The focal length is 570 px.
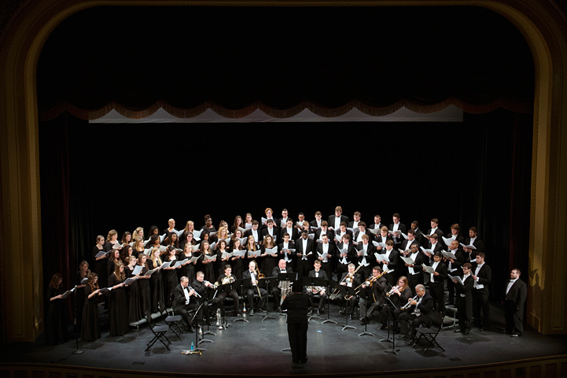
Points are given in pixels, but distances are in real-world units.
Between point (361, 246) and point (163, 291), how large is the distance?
4145mm

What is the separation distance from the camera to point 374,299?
9.50 meters

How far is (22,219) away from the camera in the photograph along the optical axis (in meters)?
9.76

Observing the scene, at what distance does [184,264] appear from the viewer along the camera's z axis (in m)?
11.2

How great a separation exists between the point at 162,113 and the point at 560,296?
29.3ft

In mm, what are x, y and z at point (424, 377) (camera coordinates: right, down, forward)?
(2046, 2735, 8263)

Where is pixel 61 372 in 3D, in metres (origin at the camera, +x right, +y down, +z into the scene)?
(-3.30, 2.73, 8.53)

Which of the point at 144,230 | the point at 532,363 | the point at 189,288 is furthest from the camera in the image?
the point at 144,230

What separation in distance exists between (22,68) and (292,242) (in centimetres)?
650

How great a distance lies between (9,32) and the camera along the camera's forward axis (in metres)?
9.48

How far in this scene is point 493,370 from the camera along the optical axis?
27.8 feet

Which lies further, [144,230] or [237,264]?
[144,230]

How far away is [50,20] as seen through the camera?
32.0ft

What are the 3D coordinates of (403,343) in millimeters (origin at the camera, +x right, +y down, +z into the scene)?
(2062, 2645, 9730)

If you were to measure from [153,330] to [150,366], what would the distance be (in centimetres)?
111

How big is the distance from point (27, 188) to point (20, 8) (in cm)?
303

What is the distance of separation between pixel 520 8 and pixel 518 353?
5802 millimetres

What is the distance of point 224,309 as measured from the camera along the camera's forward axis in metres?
11.0

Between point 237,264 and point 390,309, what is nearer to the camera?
point 390,309

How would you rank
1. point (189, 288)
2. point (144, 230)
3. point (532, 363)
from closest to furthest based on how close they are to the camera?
point (532, 363) < point (189, 288) < point (144, 230)

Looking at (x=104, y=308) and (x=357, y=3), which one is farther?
(x=104, y=308)

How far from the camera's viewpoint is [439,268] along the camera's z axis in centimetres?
1080

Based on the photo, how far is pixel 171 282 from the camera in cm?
1118
